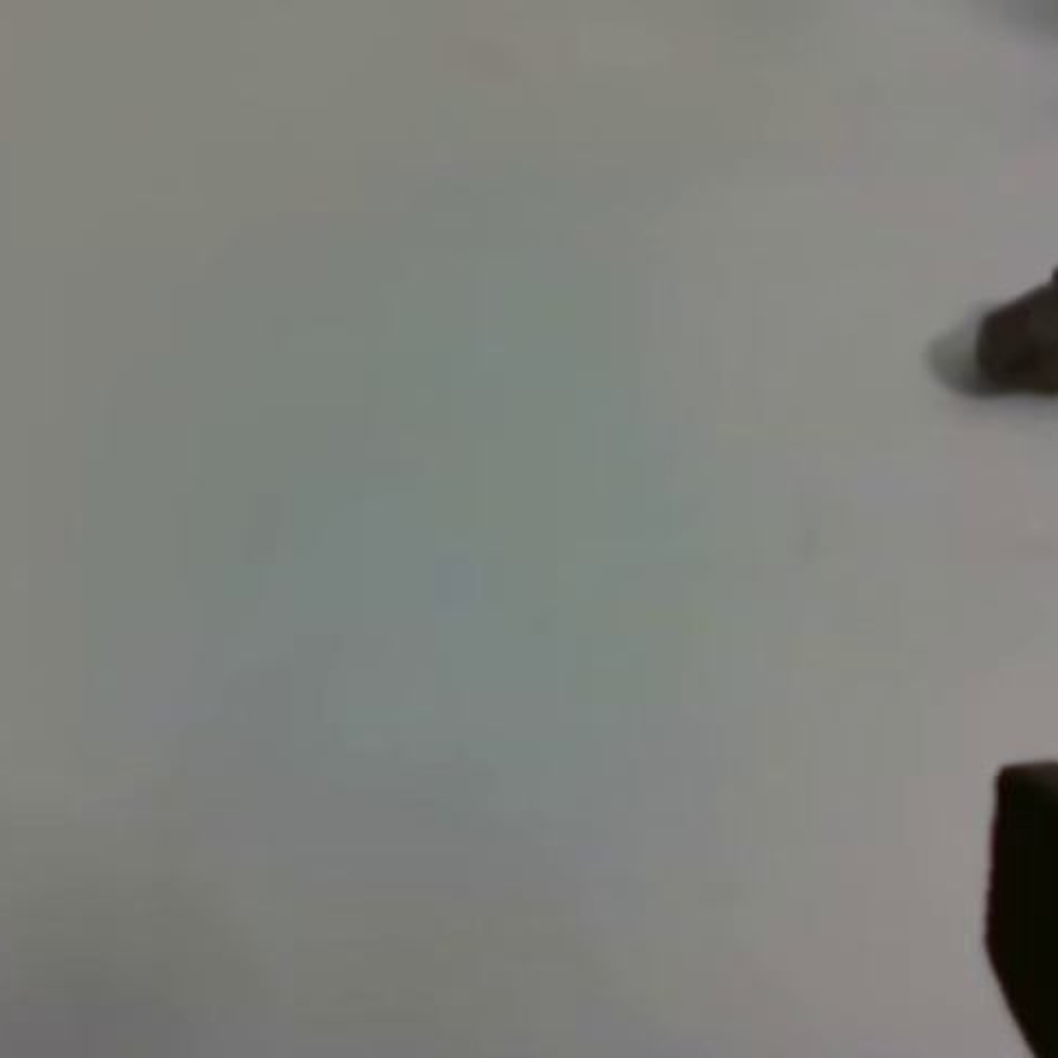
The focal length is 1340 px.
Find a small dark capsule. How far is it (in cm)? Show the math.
Position in the image: (1034, 340)
Edge pixels: (1014, 300), (1056, 392)
Apparent span = sqrt((1056 - 1014)^2 + (392 - 300)^2) = 101 px
Actual span: about 3.0 cm
Depth = focal length * actual span / apparent span = 1340 * 3.0 / 101 = 39.8 cm
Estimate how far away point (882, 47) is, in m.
0.49
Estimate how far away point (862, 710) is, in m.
0.37
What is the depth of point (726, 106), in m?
0.49
